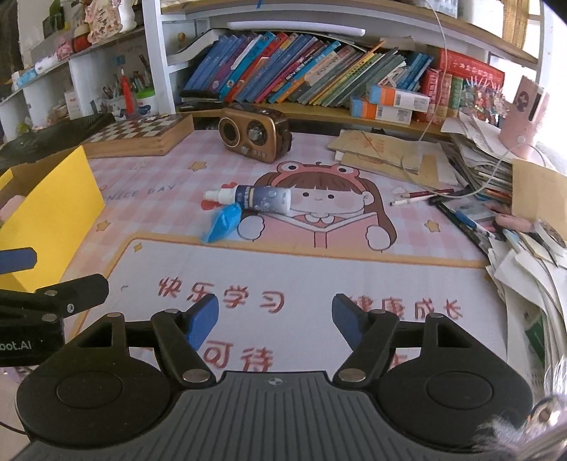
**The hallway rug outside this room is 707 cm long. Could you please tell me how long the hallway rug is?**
707 cm

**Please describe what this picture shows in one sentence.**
A black robot gripper is held over a desk covered by a cartoon-girl mat, with a retro radio, a chessboard, stacks of papers and a row of books at the back.

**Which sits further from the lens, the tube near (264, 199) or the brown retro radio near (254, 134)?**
The brown retro radio

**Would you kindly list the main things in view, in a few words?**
Books, radio, chessboard, desk mat, papers, yellow box, gripper

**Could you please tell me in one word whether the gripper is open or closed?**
Open

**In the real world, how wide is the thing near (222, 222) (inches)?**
1.1 inches

